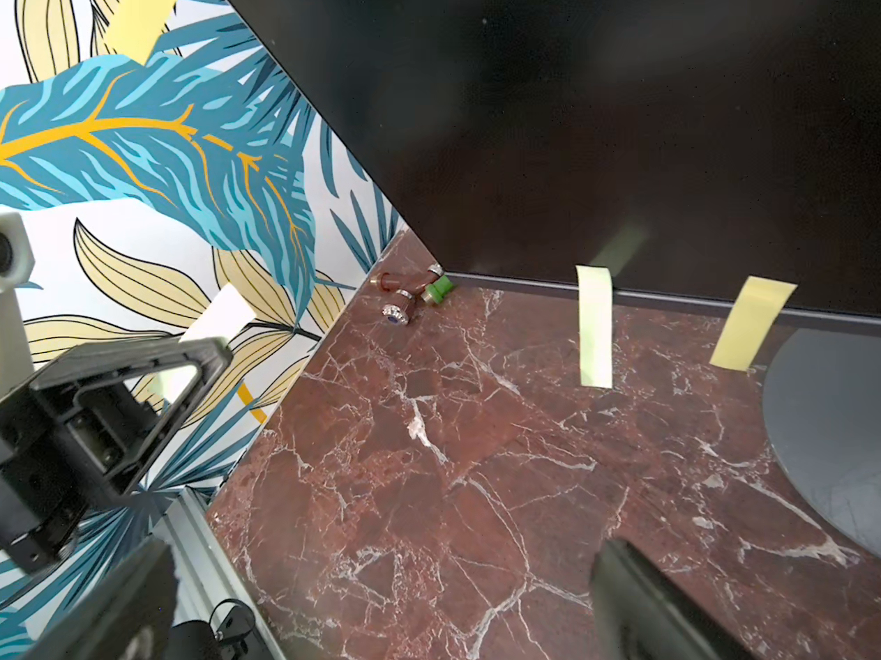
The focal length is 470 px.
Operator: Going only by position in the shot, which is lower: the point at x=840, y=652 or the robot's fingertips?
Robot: the point at x=840, y=652
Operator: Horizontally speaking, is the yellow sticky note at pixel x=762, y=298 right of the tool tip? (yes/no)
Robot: yes
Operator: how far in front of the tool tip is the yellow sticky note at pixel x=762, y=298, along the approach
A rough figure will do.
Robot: 16 centimetres
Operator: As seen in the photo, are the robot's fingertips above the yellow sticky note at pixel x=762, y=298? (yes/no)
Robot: no
